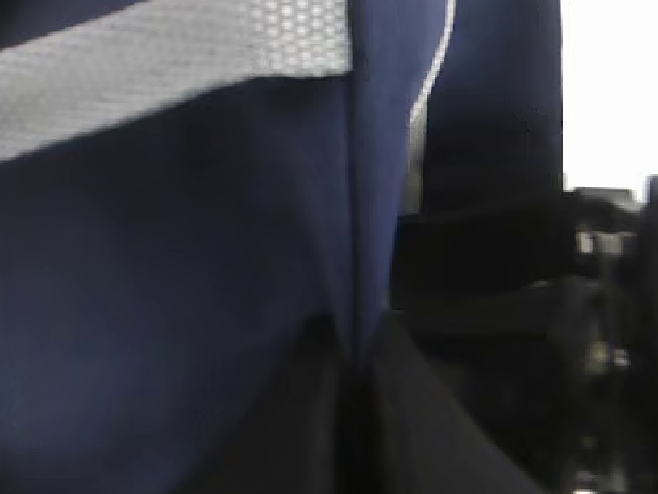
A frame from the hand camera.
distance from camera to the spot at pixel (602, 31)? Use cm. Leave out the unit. 42.6
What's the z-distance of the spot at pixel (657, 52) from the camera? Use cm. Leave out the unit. 45.1
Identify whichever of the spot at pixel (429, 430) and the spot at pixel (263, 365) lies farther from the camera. spot at pixel (263, 365)
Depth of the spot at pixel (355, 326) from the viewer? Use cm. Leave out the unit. 11.1
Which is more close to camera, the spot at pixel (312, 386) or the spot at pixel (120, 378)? spot at pixel (312, 386)
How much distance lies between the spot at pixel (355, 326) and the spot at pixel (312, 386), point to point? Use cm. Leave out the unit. 1.8
